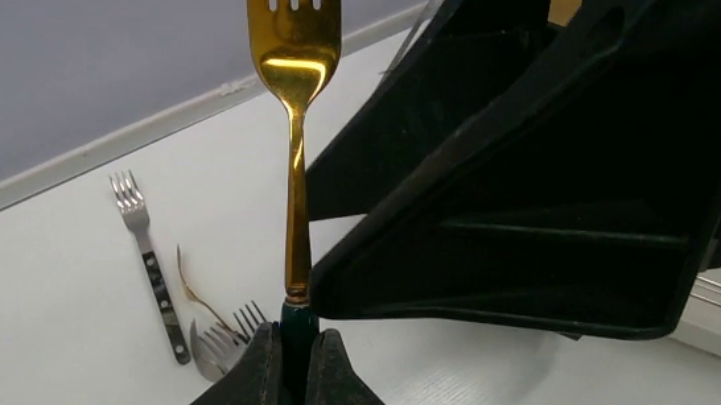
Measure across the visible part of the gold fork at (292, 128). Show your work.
Physical size ≈ 7.7 cm
Opposite edges: (292, 8), (292, 304)
Apparent size = 304 - 8 = 296 px
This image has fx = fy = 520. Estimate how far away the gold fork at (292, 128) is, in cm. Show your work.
Distance from the camera = focal length · physical size / apparent size = 520 · 7.7 / 296 = 13.5 cm
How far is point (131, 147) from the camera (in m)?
0.570
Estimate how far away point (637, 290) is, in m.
0.115
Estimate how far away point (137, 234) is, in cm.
50.2
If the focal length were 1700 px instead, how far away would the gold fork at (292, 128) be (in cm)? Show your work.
Distance from the camera = focal length · physical size / apparent size = 1700 · 7.7 / 296 = 44.2 cm
